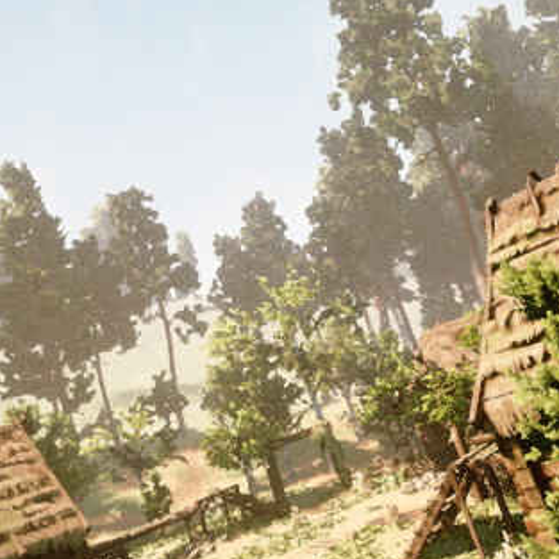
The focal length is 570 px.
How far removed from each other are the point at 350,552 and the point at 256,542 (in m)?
7.68

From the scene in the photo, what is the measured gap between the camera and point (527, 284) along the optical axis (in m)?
8.15

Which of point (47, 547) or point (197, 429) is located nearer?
point (47, 547)

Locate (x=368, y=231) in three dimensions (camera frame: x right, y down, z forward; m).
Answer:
(12.15, -6.64, 75.29)

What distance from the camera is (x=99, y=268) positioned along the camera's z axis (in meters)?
66.0

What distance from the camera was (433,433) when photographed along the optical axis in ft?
99.4

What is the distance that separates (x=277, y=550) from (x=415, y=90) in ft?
168

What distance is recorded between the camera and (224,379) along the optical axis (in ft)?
167

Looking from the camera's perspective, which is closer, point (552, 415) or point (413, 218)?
point (552, 415)

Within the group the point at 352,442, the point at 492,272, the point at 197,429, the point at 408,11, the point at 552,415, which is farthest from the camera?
the point at 197,429

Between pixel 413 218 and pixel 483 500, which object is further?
pixel 413 218

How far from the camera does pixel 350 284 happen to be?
66447 millimetres

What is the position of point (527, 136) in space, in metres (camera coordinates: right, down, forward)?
(27.15, -15.67, 59.88)

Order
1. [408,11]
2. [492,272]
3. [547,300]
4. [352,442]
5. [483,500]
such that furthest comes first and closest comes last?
[408,11] > [352,442] > [483,500] > [492,272] > [547,300]

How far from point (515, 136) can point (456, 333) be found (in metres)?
42.9

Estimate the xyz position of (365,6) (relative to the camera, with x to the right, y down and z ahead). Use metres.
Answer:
(10.41, -32.73, 66.11)

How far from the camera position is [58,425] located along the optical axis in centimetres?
4389

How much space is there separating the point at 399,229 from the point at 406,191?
16.4 ft

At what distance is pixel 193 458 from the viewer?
53243 mm

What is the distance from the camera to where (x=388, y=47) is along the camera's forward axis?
64230mm

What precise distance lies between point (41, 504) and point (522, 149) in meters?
58.4

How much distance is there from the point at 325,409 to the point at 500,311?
169ft

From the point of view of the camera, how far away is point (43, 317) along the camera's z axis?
191 ft
